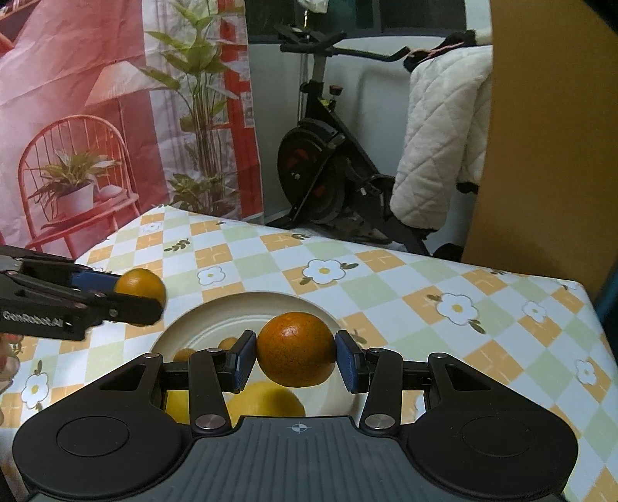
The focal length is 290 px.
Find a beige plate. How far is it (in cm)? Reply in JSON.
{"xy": [217, 319], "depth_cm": 30.4}
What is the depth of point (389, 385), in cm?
7.3
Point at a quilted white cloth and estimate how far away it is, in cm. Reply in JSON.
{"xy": [445, 143], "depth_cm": 55.4}
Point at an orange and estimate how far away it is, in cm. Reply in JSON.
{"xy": [297, 353], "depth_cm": 12.8}
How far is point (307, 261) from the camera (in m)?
0.410
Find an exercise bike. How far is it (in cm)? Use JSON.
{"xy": [327, 175], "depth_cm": 118.0}
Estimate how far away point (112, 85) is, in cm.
63.1
